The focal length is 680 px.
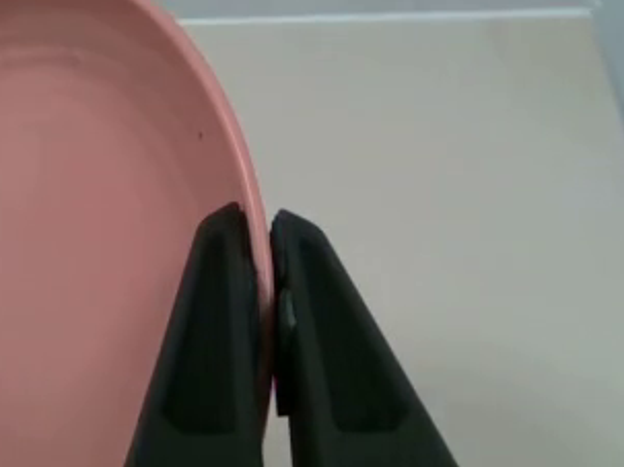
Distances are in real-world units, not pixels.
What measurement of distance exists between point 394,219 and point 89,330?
303mm

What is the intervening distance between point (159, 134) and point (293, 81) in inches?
16.92

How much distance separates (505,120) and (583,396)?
22.6 centimetres

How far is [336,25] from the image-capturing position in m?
0.620

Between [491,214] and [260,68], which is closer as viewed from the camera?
[491,214]

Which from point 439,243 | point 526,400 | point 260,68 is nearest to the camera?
point 526,400

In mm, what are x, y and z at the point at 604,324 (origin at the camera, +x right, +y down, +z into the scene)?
(146, 46, 366)

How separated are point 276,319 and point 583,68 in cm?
50.1

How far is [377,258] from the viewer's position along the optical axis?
408 millimetres

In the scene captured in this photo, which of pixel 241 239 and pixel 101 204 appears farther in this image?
pixel 101 204

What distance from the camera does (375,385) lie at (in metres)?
0.087

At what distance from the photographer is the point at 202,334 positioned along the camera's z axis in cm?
9.0

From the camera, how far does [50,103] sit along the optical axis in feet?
0.503

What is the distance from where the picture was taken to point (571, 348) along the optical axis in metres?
0.356

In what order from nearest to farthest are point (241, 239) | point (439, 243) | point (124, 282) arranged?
point (241, 239) → point (124, 282) → point (439, 243)

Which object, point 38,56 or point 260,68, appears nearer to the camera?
point 38,56

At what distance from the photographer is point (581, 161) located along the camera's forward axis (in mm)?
461

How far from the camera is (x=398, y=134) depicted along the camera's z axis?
1.628 feet

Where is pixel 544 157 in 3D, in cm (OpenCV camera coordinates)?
(14.9, -4.9, 46.8)

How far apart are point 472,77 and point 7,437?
468 mm

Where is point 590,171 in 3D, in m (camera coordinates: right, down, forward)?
(0.170, -0.038, 0.452)

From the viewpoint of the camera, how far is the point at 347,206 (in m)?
0.442

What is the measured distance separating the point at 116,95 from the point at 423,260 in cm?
28.4
